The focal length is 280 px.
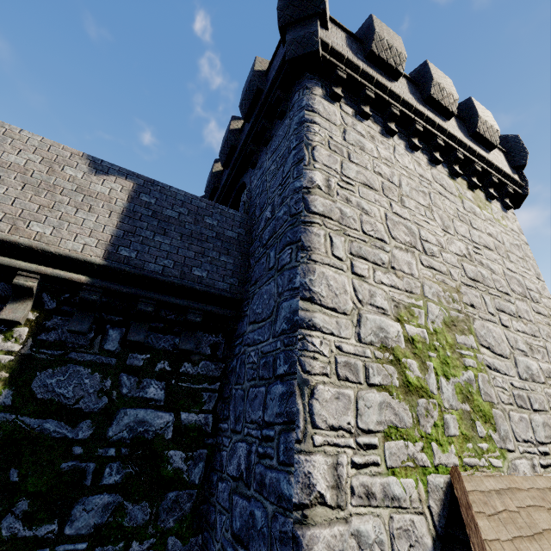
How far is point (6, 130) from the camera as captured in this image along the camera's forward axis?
5582 millimetres

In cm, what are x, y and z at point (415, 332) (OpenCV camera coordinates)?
(260, 107, 513)

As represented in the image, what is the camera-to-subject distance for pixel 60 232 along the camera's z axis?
5.31m

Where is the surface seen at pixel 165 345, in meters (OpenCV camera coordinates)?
(-2.33, 1.49, 5.84)

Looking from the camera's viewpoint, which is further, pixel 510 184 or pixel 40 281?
pixel 510 184

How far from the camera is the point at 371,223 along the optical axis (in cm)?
587

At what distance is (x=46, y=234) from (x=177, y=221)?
2462mm

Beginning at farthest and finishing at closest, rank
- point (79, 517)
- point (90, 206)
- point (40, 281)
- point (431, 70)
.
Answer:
point (431, 70)
point (90, 206)
point (40, 281)
point (79, 517)

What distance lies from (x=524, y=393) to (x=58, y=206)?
10545 mm

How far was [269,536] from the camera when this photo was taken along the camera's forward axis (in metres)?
3.16

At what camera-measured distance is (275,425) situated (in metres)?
3.72

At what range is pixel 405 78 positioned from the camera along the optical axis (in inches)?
368

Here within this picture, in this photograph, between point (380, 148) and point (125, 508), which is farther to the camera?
point (380, 148)

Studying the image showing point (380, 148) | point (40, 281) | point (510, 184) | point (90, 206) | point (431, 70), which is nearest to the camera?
point (40, 281)

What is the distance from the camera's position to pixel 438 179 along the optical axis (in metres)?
8.49

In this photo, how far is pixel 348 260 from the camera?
505 cm

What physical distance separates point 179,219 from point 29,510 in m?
5.62

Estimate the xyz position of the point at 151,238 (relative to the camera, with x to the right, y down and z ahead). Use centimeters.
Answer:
(-274, -81, 610)

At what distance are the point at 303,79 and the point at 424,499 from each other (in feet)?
30.2

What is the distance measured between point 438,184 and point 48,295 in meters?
10.2

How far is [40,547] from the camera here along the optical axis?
4004 mm

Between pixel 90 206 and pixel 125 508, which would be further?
pixel 90 206

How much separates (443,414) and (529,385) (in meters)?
3.36
